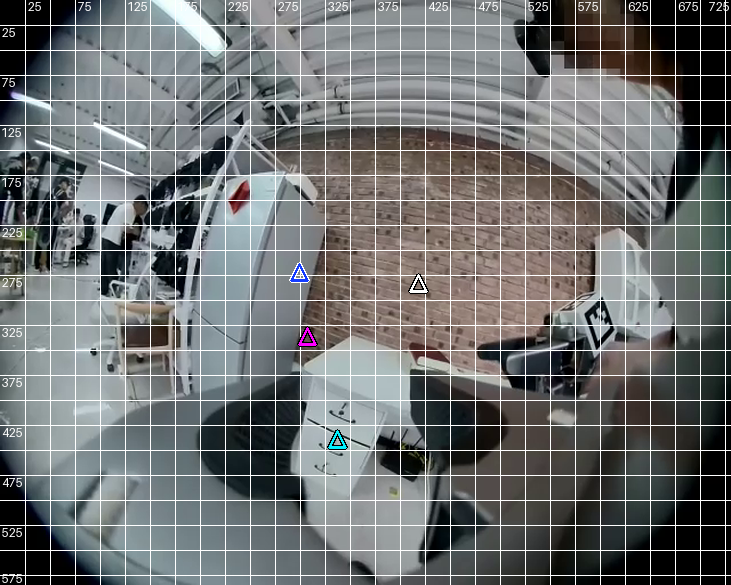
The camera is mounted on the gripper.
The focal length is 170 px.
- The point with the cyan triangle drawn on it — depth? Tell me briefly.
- Looks like 0.593 metres.
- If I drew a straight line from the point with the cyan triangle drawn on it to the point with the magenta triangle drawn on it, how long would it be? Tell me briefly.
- About 0.796 metres, straight-line.
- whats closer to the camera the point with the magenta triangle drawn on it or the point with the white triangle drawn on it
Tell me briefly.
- The point with the white triangle drawn on it is nearer the lens.
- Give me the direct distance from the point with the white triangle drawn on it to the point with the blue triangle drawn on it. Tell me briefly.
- 0.769 metres
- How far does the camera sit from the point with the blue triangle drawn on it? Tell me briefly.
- About 1.057 metres from the camera.
